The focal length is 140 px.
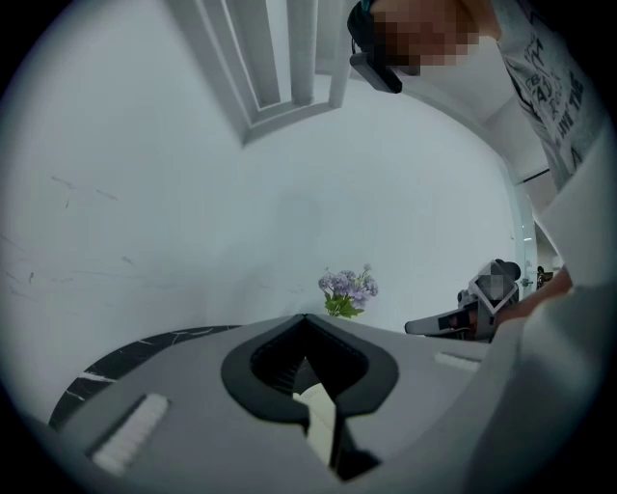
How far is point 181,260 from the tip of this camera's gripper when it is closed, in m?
0.553

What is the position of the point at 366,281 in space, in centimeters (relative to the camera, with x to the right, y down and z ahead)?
(18.2, 11.0, 41.1)

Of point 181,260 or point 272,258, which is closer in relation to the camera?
point 181,260

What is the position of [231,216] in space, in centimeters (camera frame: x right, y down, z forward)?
(-35.2, -13.3, 63.7)

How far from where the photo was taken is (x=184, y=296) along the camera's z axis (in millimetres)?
438

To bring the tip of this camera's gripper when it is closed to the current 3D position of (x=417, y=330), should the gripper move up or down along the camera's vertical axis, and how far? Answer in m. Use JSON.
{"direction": "down", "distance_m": 0.093}

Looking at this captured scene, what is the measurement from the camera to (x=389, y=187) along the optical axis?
2.110 ft

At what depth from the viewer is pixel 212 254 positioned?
0.608 m

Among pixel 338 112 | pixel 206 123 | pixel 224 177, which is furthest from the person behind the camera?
pixel 338 112

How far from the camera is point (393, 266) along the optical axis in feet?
1.956

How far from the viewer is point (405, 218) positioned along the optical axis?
0.621 metres

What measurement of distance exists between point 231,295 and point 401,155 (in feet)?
3.780

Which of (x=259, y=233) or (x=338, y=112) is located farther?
(x=338, y=112)

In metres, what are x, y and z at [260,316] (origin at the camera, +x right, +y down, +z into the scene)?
(-0.200, 0.318, 0.584)

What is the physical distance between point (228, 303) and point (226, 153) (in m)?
0.702

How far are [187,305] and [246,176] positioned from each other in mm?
643

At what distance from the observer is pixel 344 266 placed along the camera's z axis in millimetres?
605

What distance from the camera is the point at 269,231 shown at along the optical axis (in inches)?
24.71

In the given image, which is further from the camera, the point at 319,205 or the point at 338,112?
the point at 338,112

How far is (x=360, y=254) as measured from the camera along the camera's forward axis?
60.9 centimetres

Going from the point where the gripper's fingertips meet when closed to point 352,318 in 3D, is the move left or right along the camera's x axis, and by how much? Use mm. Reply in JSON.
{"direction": "right", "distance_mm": 188}

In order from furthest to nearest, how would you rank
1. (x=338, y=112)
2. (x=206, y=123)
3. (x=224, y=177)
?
(x=338, y=112) → (x=224, y=177) → (x=206, y=123)

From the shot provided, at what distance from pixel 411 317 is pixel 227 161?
116.1 centimetres

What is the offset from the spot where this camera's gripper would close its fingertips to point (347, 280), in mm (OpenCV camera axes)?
(106, 45, 276)

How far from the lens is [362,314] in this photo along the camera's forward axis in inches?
22.44

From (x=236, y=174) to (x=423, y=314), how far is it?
1177 mm

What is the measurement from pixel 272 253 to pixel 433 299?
821 mm
